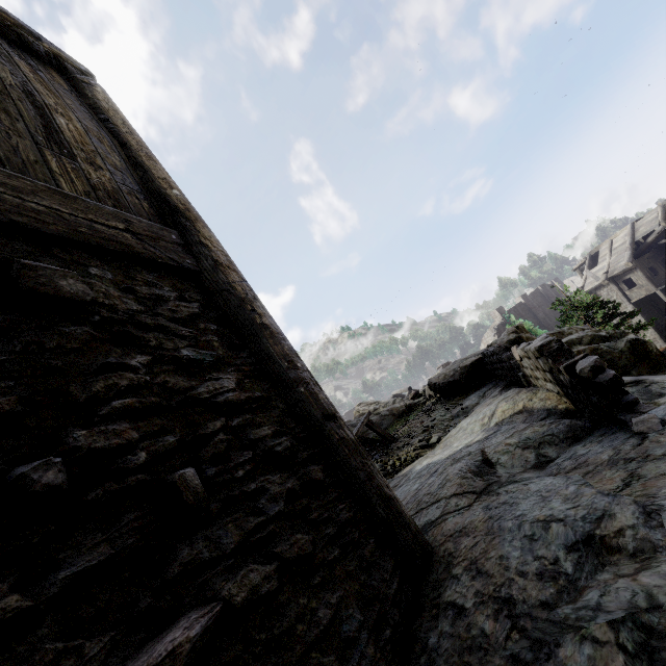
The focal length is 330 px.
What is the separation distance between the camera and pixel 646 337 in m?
29.7

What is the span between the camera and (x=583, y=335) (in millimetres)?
8438

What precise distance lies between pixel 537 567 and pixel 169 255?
9.04 ft

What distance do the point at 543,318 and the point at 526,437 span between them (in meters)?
49.7

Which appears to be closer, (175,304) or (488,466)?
(175,304)

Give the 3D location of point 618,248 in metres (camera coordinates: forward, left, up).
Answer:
(31.45, -26.98, 8.01)

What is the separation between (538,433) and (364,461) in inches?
74.2

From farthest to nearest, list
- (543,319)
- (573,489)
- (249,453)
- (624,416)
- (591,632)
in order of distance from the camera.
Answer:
(543,319), (624,416), (573,489), (249,453), (591,632)

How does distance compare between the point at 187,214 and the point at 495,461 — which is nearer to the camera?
the point at 187,214

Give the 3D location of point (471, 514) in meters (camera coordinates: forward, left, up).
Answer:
(2.35, -0.98, -1.28)

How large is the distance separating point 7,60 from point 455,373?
32.8 feet

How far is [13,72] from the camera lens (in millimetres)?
2303

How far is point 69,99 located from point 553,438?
497 cm

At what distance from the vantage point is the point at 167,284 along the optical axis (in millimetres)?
2170

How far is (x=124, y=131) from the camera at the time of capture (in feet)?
9.68

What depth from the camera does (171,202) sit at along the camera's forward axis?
274cm

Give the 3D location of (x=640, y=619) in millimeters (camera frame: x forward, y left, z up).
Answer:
(1082, -999, -932)

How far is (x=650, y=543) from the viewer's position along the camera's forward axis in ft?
4.36

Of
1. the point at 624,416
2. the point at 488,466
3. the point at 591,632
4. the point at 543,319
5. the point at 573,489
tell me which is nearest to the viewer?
the point at 591,632

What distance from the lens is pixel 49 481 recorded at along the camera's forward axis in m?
0.97

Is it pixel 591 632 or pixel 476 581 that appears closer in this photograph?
pixel 591 632

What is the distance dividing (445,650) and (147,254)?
8.51 ft

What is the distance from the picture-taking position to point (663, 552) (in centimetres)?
127
